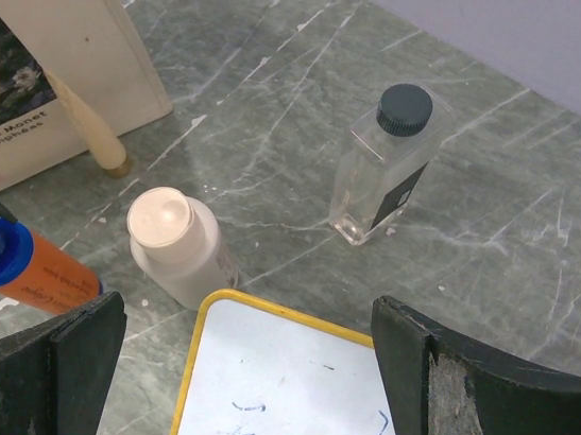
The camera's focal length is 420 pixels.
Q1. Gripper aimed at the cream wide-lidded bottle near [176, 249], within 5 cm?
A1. no

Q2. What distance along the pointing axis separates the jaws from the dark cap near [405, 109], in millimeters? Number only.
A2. 169

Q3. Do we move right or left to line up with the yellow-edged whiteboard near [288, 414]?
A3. right

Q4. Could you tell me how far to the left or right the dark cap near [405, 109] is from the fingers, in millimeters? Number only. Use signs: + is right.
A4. 97

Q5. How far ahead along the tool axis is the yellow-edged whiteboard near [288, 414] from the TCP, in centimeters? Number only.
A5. 1.4

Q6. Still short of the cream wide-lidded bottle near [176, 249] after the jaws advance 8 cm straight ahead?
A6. yes

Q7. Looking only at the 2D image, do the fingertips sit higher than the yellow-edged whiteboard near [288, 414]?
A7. yes

